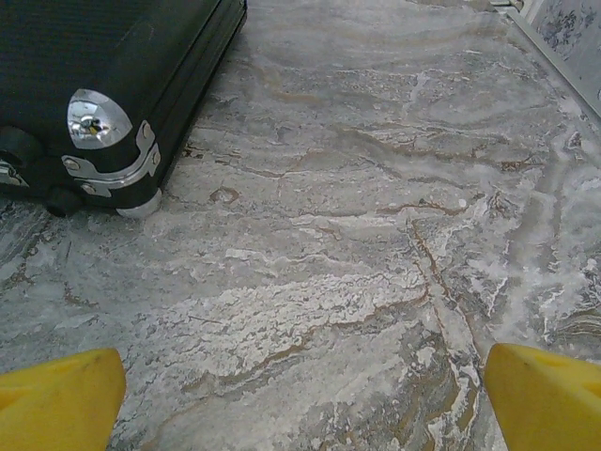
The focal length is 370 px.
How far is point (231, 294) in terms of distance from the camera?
158 millimetres

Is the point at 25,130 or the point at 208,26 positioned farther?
the point at 208,26

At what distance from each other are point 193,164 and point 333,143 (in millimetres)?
81

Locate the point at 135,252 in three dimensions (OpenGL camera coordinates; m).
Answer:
(-0.077, -0.012, -0.169)

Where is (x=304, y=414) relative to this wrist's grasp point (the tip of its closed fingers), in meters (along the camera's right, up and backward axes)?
(0.000, -0.033, -0.038)

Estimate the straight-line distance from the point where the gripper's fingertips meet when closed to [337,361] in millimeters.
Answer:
54

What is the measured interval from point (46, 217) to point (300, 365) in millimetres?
143

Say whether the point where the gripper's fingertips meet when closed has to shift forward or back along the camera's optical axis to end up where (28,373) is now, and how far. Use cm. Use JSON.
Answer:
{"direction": "back", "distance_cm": 1.7}

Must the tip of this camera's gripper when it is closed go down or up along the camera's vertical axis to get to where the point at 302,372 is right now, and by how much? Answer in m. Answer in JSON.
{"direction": "down", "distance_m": 0.021}

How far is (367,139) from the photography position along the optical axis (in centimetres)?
21.8

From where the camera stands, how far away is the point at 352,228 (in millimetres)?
180

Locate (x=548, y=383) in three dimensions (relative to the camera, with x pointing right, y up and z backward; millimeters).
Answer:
(49, -31, -72)

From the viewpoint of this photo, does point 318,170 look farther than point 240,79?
No

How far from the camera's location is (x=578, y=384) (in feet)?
0.23

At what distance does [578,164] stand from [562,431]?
195 mm

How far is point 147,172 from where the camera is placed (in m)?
0.16

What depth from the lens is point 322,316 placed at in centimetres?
15.3

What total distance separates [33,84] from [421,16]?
29.7cm

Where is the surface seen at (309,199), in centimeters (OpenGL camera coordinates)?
(0.4, 1.4, -19.0)

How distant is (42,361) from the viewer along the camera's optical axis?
140 millimetres

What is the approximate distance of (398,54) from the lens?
0.900ft

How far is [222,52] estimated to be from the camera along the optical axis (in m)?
0.23

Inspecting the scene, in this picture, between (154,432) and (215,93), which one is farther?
(215,93)

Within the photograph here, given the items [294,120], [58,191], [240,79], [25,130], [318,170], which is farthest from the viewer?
[240,79]

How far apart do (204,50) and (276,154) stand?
0.07 metres

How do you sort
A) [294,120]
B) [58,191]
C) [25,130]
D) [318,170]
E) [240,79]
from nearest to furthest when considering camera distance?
1. [25,130]
2. [58,191]
3. [318,170]
4. [294,120]
5. [240,79]

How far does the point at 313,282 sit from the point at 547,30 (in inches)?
16.06
